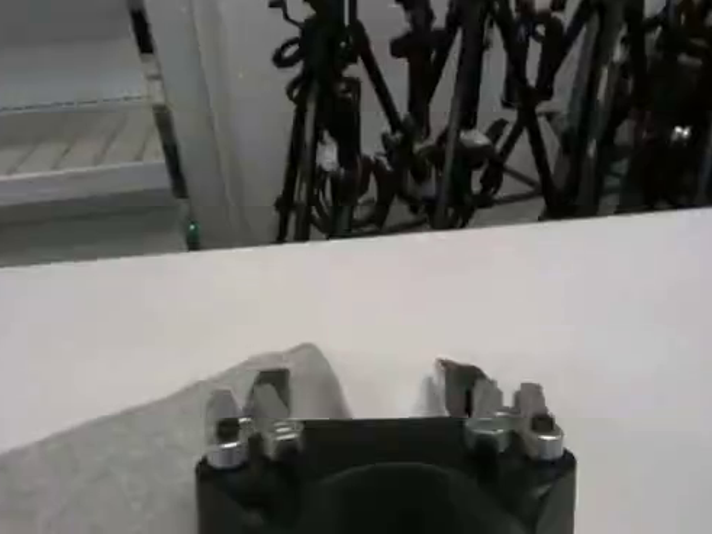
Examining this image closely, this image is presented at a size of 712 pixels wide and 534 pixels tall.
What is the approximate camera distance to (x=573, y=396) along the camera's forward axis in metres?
0.220

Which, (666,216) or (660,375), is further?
(666,216)

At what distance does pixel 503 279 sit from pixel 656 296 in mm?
87

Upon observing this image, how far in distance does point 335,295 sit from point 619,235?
8.30 inches

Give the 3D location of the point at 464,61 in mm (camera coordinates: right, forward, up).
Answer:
(190, 843, 357)

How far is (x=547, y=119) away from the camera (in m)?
1.104

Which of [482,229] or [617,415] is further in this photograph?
[482,229]

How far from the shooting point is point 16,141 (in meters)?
0.803

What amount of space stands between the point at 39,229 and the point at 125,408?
98.5 cm

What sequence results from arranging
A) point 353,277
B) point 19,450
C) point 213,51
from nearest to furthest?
point 19,450 < point 353,277 < point 213,51

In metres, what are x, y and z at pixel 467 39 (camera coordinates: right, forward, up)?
(0.191, 0.823, 0.386)

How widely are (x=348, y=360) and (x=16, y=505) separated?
0.150 metres

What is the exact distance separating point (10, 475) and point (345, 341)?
0.158 metres

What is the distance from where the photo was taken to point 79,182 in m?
0.662

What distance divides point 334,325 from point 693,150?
101.4 cm

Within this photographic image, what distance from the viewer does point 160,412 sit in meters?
0.221

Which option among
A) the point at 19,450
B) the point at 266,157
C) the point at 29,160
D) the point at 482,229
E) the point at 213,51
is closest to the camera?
the point at 19,450

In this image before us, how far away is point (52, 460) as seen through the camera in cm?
20.1

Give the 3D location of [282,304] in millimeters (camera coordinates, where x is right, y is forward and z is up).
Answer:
(-44, 288, -22)

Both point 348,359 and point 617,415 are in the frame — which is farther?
point 348,359

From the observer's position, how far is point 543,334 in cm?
25.7

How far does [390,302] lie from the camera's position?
285 millimetres

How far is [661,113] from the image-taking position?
2.902ft
